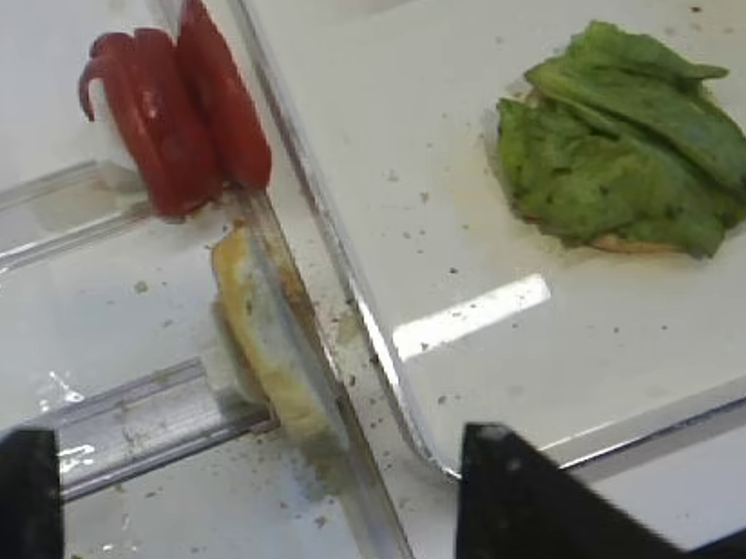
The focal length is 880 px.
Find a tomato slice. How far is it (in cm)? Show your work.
Location: (205, 58)
Endpoints: (182, 8), (262, 188)
Apparent size = √((262 − 182)² + (188 − 8)²) = 197 px
Physical size ≈ 7.8 cm
Depth = focal length × physical size ÷ apparent size = 880 × 7.8 ÷ 197 = 34.8 cm
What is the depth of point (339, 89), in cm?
39.7
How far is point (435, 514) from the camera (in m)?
0.337
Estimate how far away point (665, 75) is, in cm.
35.8
